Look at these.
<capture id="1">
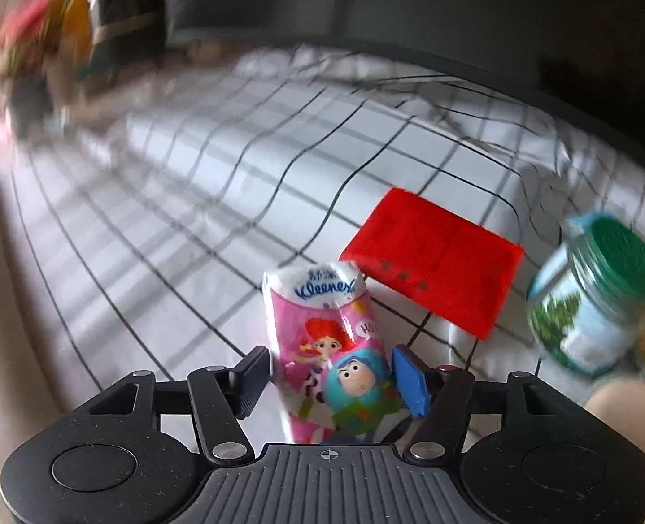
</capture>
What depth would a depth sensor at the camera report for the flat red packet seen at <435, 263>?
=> Approximately 19.0cm.
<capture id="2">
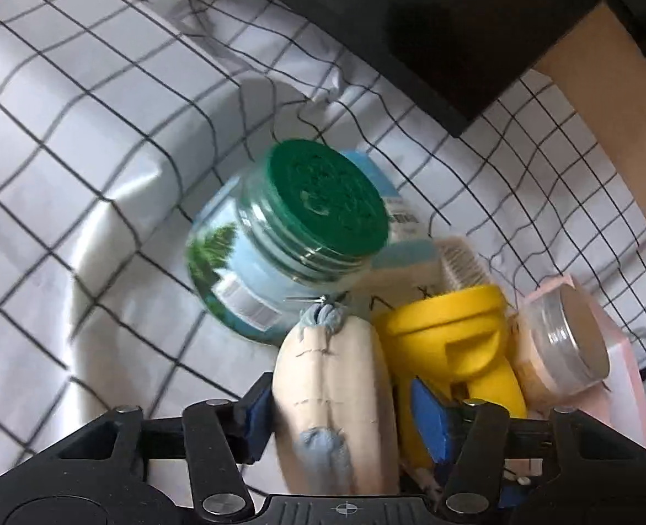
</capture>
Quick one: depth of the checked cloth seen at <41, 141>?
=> Approximately 16.7cm.
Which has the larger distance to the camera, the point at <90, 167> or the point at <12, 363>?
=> The point at <90, 167>.
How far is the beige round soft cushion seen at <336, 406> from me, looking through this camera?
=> Approximately 11.4cm.
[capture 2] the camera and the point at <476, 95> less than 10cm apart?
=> No.
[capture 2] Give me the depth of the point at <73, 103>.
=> Approximately 17.3cm.
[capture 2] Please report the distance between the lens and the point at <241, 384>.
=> Approximately 18.8cm.
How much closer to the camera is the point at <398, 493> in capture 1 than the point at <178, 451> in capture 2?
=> 3.7cm.
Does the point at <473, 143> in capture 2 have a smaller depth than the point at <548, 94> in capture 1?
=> No.
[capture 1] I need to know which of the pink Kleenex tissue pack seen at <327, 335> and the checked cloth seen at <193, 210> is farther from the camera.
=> The checked cloth.
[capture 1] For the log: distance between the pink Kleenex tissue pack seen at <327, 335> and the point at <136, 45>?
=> Approximately 62.9cm.
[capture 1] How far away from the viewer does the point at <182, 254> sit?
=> Approximately 22.5cm.
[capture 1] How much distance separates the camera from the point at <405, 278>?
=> Approximately 18.8cm.
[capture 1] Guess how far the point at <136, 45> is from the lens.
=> Approximately 45.0cm.
